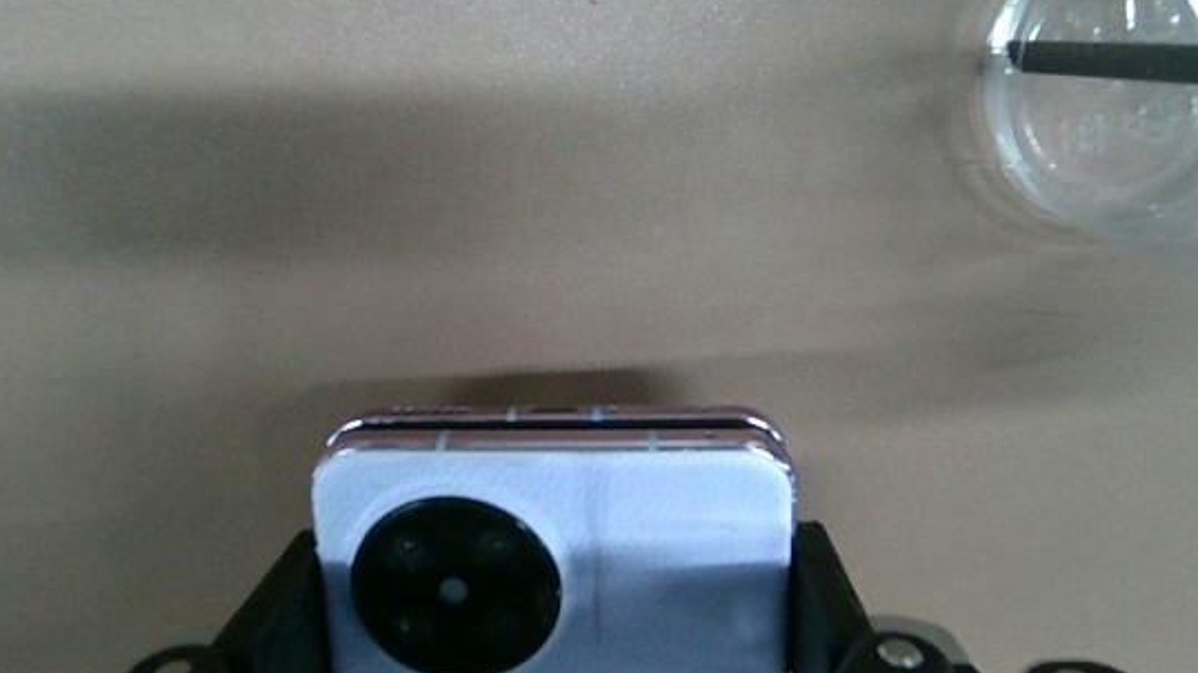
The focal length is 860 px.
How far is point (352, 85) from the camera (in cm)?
15.0
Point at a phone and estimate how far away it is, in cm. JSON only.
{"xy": [556, 580], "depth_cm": 12.6}
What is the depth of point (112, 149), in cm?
14.6
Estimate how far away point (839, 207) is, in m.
0.17
